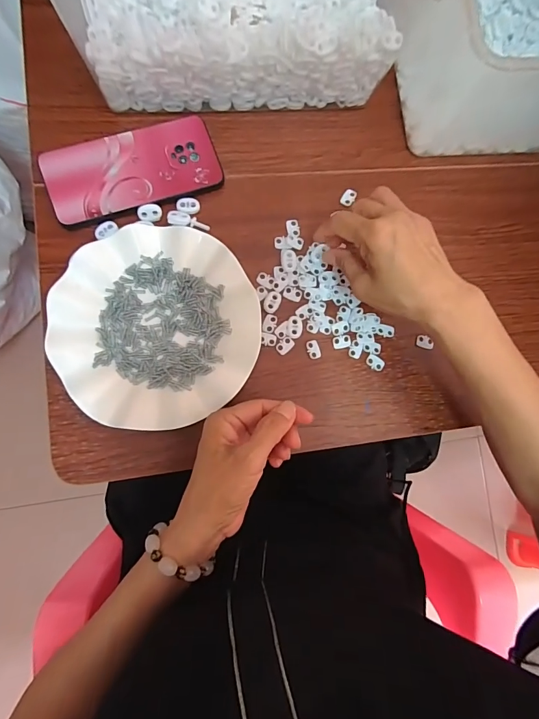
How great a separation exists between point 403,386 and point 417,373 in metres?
0.021

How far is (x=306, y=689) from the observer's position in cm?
34.5

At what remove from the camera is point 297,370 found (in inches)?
14.78

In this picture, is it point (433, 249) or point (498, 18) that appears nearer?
point (433, 249)

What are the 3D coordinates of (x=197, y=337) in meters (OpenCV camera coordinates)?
(-0.069, -0.022, 0.359)

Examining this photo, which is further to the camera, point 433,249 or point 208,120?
point 208,120

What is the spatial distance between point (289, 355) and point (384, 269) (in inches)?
4.91

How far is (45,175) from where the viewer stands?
13.87 inches

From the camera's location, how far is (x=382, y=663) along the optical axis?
35.1cm

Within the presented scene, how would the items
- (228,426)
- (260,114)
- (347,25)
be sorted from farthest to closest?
(260,114) → (347,25) → (228,426)

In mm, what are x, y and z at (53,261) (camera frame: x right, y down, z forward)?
(-207, -94, 359)

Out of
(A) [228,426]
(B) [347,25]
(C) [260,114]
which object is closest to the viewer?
(A) [228,426]

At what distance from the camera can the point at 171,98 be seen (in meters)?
0.369

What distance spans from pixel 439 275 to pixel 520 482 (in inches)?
7.36

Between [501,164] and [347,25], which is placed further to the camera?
[501,164]

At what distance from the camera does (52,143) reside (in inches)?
14.45

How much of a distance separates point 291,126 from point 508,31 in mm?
276

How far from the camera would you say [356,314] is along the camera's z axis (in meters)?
0.385

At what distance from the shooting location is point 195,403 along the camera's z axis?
1.113ft

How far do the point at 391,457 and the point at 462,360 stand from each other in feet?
1.899

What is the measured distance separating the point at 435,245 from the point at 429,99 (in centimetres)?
19.8

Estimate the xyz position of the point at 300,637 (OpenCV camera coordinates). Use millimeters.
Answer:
(31, 271, 365)

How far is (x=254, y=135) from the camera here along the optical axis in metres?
0.399
